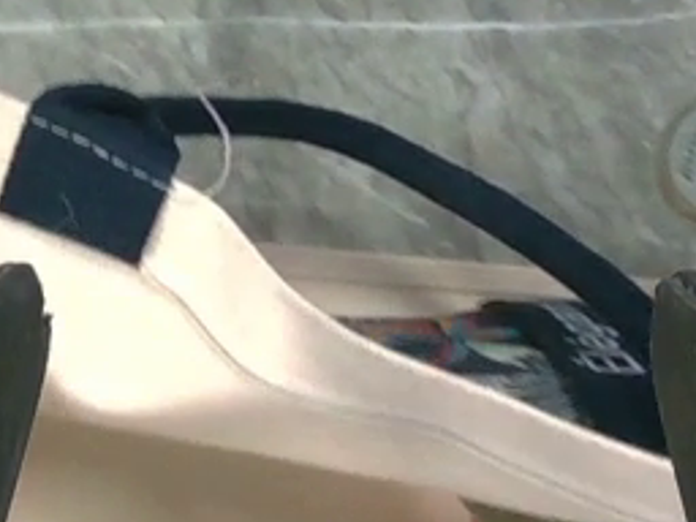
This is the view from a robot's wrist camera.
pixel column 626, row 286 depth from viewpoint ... 0.340 meters
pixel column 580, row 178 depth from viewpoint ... 0.460 meters
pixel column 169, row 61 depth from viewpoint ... 0.431 meters
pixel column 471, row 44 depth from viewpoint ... 0.445 meters
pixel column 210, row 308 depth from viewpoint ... 0.249 meters
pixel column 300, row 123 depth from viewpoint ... 0.335 meters
